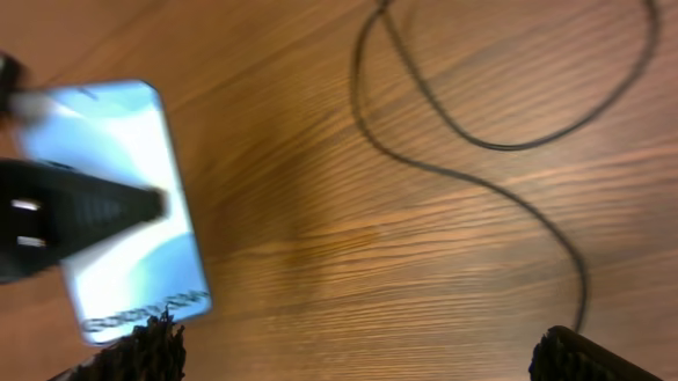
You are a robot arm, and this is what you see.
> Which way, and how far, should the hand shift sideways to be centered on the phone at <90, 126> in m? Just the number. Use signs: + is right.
-0.162
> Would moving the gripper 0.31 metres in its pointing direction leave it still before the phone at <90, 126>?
No
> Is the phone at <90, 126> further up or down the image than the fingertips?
Up
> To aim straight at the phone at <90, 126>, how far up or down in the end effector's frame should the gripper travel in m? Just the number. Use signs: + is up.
0.024
